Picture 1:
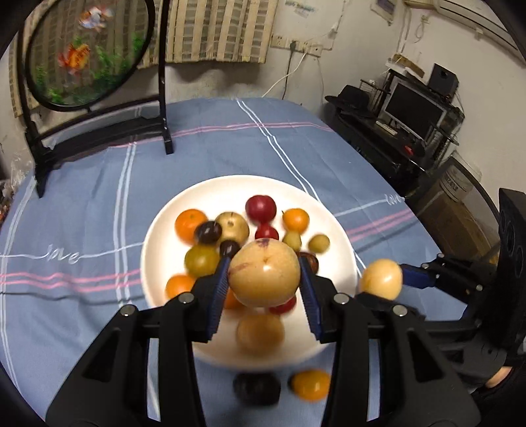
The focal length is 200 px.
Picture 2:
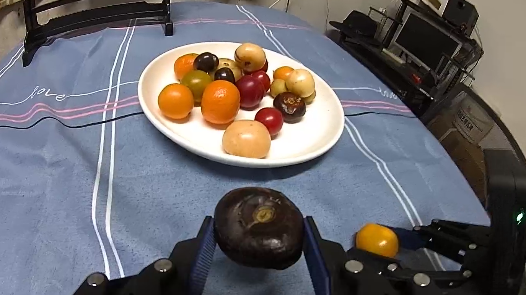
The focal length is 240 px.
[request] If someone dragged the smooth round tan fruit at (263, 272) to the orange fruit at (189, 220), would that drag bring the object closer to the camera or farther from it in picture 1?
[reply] farther
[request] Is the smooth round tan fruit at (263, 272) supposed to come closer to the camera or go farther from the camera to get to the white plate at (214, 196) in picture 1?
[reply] farther
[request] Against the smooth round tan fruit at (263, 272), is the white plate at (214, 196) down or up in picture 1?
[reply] up
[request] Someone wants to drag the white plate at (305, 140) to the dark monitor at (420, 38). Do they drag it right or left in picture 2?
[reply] right
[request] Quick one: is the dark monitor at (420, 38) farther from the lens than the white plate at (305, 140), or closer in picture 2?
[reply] farther
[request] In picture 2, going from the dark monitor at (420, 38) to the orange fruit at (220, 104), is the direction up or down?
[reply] down
